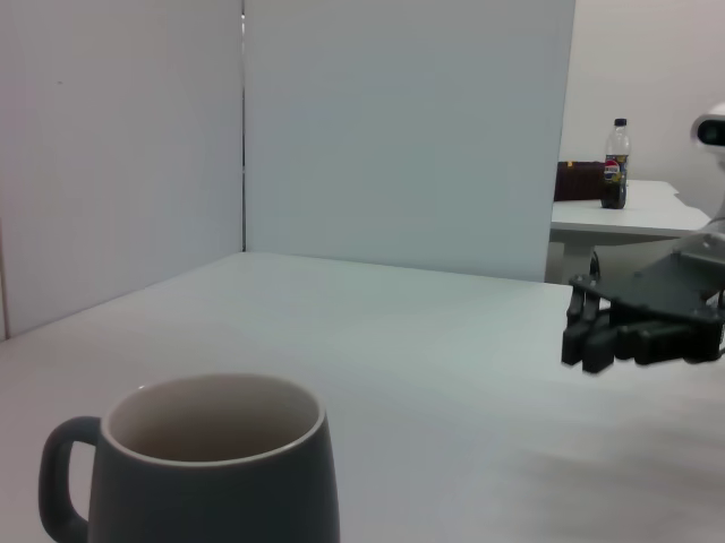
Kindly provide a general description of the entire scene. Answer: A dark grey mug with a pale interior stands in the foreground on a white surface bordered by plain upright panels. Part of a robotic device with a dark gripper extends in from the right. Behind it, a bottle and a dark reddish-brown item rest on another white table.
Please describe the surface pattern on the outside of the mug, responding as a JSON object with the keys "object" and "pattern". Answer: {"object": "mug", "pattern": "plain, with no visible markings"}
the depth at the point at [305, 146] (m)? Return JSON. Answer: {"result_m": 0.855}
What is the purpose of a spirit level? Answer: A spirit level is used to check whether a surface is perfectly horizontal or vertical.
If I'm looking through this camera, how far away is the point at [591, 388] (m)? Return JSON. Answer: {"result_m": 0.508}
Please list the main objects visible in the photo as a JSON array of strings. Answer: ["mug", "bottle", "robot arm with a gripper", "white panels", "white tabletop", "dark reddish-brown item"]
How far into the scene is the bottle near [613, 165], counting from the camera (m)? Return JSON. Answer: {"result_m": 1.759}
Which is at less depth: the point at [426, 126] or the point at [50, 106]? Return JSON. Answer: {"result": "point at [50, 106]"}
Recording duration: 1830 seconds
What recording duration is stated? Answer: 1830 seconds
